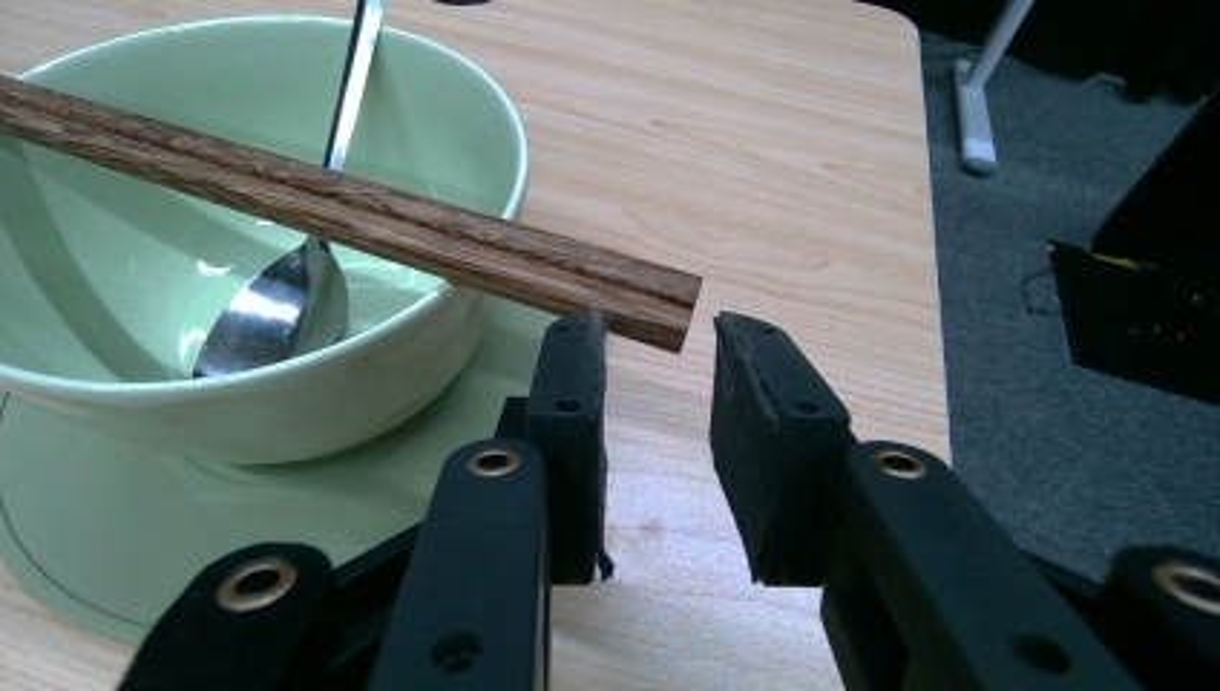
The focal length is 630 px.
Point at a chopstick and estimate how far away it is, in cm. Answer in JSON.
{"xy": [519, 263], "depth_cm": 10.2}
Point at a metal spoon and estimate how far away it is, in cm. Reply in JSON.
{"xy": [280, 321], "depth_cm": 15.3}
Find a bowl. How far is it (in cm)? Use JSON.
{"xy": [128, 257], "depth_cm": 16.3}
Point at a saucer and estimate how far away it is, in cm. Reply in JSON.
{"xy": [125, 513], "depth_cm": 14.7}
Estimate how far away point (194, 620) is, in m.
0.052
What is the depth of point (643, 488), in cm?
16.7
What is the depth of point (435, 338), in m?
0.120
